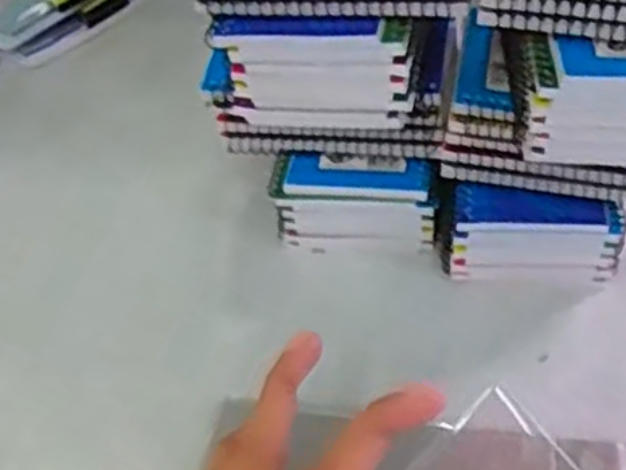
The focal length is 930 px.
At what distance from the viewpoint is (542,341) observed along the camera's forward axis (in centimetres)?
50.4

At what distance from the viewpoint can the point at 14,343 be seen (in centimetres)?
53.1

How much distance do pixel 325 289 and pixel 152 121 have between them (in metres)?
0.192

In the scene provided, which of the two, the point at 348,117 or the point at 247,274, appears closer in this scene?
the point at 348,117

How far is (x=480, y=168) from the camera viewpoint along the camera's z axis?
502 millimetres

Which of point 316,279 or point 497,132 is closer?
point 497,132

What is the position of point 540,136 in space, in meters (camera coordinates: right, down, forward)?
(0.107, -0.046, 0.429)

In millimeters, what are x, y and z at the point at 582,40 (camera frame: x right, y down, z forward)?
(121, -87, 409)

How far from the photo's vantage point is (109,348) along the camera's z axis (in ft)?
1.732

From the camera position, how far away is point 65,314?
0.537 meters

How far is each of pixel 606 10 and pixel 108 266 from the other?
31.7 centimetres

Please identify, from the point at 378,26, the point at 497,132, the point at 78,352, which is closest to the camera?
the point at 378,26

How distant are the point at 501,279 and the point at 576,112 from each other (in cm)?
14.4

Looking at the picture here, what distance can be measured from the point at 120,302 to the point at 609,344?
0.276 m

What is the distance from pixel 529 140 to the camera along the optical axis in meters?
0.435

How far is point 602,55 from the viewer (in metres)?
0.410

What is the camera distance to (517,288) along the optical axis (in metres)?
0.527

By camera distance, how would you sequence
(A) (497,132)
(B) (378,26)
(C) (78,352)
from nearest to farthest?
(B) (378,26) → (A) (497,132) → (C) (78,352)

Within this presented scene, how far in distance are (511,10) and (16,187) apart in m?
0.347

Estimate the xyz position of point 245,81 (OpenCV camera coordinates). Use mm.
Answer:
(-33, -76, 465)

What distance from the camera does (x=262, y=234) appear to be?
578 mm

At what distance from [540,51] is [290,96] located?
0.128m
